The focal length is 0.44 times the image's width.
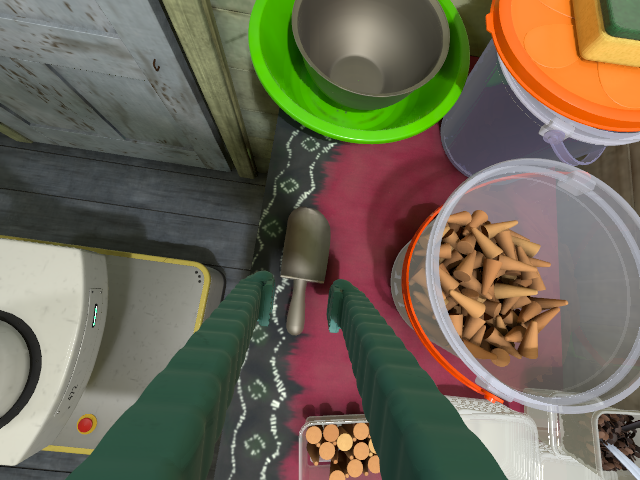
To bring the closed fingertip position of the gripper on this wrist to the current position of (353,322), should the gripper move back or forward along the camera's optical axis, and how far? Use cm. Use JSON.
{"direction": "back", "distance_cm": 9.7}

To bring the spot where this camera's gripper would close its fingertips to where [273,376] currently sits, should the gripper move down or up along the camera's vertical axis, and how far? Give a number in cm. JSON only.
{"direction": "down", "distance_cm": 11.1}

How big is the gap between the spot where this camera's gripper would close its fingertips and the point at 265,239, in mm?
135

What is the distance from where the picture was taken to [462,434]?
0.086 m

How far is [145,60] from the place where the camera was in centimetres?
64.6

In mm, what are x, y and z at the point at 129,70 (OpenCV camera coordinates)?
(-441, -392, 685)

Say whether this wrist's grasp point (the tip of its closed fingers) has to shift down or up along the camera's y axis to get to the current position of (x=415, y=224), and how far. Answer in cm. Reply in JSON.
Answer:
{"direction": "up", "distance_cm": 8.3}

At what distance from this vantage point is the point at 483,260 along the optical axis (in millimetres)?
323

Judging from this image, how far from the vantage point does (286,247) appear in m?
0.383

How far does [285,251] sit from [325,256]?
0.174 ft

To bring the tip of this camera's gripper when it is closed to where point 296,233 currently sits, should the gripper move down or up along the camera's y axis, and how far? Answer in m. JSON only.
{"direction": "up", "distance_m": 0.069}

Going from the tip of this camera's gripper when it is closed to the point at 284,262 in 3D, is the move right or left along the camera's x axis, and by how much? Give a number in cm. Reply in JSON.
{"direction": "left", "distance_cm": 2.7}

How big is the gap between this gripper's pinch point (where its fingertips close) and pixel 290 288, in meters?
0.099

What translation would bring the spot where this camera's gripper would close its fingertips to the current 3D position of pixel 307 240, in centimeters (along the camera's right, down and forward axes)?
(0.2, -6.0, 10.9)

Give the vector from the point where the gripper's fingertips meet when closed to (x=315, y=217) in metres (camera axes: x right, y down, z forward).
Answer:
(0.013, -0.092, 0.117)

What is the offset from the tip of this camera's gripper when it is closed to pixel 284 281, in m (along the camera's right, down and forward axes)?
(-0.029, -0.005, 0.098)

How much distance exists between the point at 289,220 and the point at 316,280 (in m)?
0.086

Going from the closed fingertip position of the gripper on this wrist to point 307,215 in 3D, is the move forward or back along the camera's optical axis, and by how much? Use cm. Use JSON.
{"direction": "forward", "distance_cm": 11.6}

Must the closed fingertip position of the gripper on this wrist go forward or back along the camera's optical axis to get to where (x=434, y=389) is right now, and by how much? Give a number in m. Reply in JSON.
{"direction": "back", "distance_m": 0.184}

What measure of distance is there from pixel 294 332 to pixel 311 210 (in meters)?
0.165
